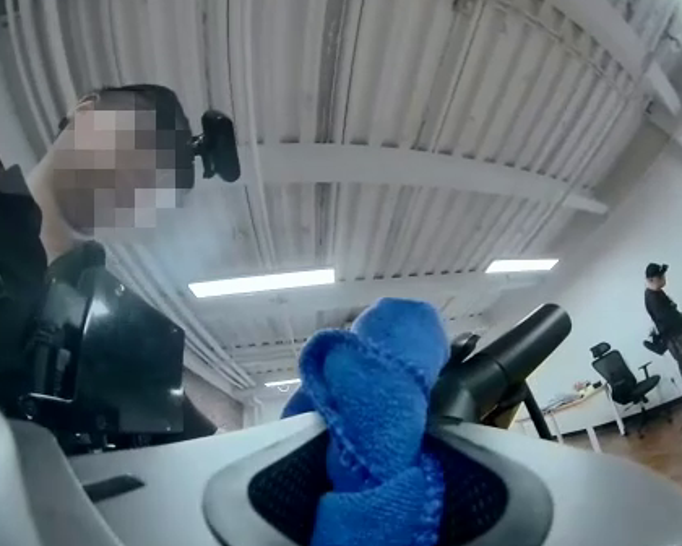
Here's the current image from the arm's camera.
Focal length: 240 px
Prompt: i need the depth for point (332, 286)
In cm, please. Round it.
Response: That's 311 centimetres.

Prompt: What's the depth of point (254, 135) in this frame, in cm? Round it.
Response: It's 129 centimetres away.

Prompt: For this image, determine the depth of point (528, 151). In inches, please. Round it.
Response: Roughly 73 inches from the viewpoint.

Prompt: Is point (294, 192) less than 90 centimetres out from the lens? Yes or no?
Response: No

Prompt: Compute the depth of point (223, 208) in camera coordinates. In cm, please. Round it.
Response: That's 208 centimetres.

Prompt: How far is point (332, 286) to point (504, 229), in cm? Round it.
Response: About 237 centimetres, straight-line.

